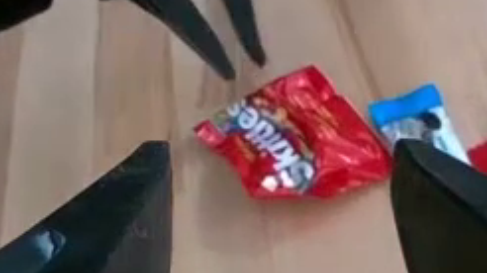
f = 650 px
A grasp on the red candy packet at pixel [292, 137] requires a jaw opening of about 0.062m.
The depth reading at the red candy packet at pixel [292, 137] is 0.293m.
